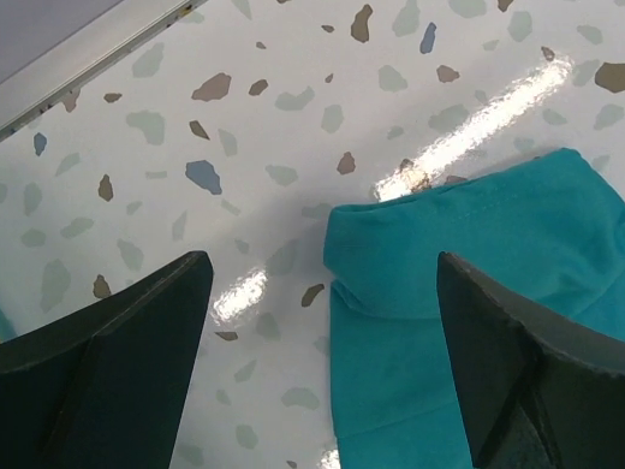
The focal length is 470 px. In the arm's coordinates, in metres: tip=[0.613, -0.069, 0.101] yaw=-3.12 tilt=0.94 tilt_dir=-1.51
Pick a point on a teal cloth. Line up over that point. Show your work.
Teal cloth: at (541, 225)
Where the gripper would land: (335, 251)
Gap right in the picture ≈ 0.094 m
Gap up in the picture ≈ 0.012 m
Picture right, in the arm's axes = (cos(yaw), sin(yaw)) = (cos(-3.12), sin(-3.12)) = (-1.000, -0.022)
Picture up, in the arm's axes = (-sin(yaw), cos(yaw)) = (0.022, -1.000)
Move = gap right × picture right + gap up × picture up = 0.094 × (-1.000, -0.022) + 0.012 × (0.022, -1.000) = (-0.094, -0.014) m
Goal = tip + move = (0.613, -0.069) + (-0.094, -0.014) = (0.519, -0.083) m
Distance to move = √((-0.094)² + (-0.014)²) = 0.095 m
Lined up to begin with (within 0.02 m)? 0.095 ≥ 0.02, so no
